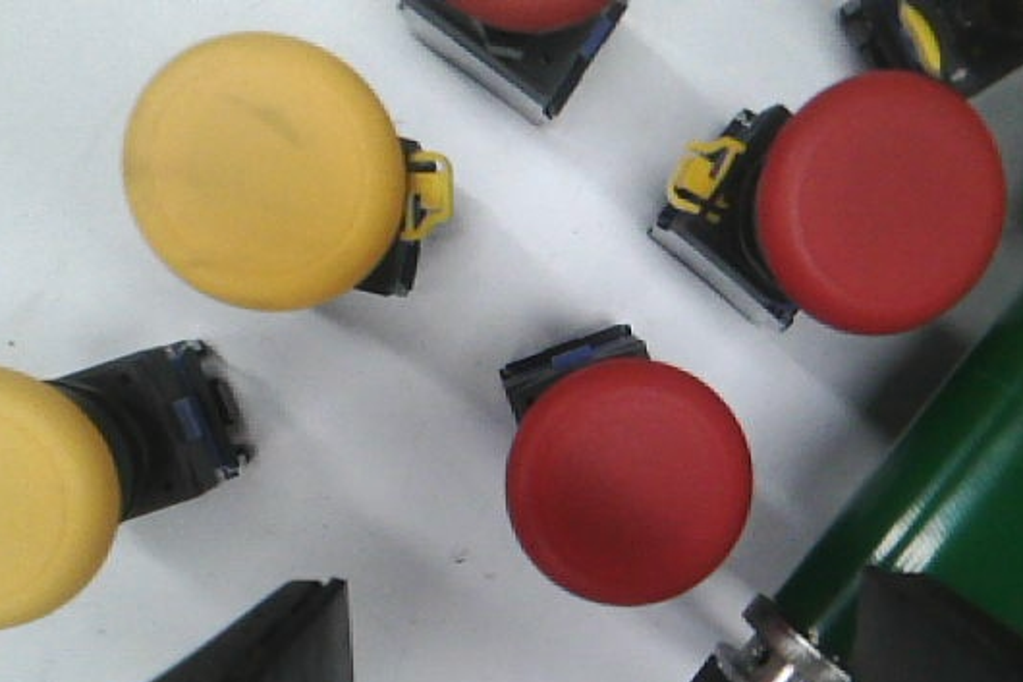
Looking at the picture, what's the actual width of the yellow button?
The yellow button has a width of 1.5 inches.
